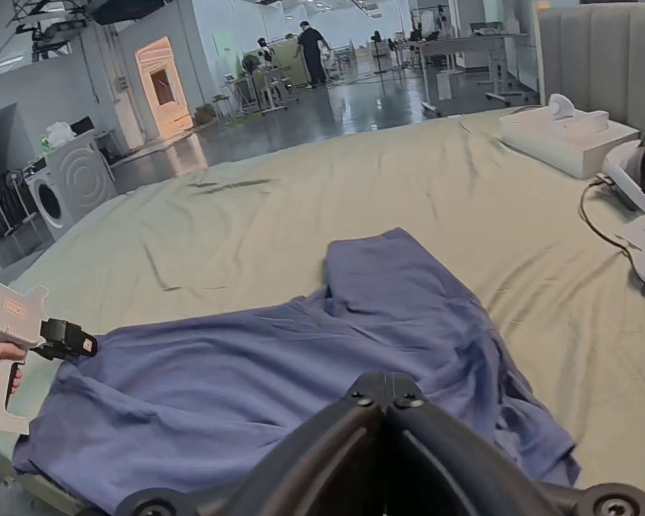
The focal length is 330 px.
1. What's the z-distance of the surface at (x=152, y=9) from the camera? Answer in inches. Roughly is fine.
219 in
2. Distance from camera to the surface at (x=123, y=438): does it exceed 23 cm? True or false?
True
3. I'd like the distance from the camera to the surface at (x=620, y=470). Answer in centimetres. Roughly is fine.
16 cm
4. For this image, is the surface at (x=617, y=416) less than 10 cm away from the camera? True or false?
False
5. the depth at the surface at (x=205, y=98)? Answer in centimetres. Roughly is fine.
657 cm
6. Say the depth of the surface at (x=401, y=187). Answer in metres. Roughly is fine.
0.65 m
